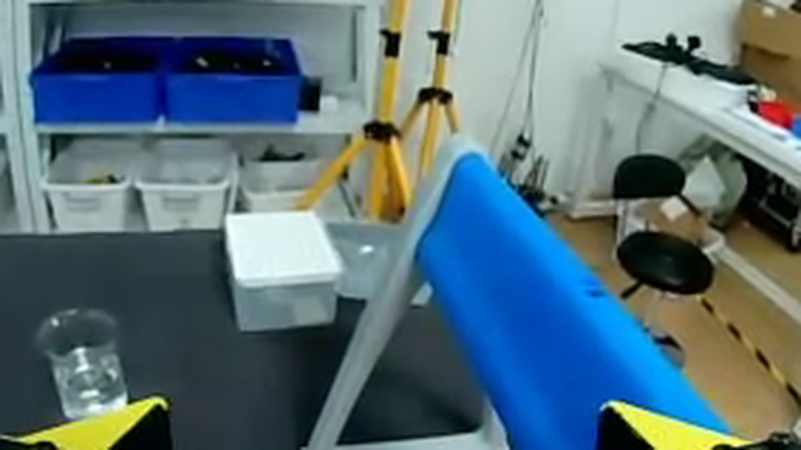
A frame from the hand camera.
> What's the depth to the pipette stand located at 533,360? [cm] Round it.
Around 22 cm.
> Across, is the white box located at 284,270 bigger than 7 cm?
Yes.
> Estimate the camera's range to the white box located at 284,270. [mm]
Around 568 mm.
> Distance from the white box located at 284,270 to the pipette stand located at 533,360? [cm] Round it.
Around 38 cm.
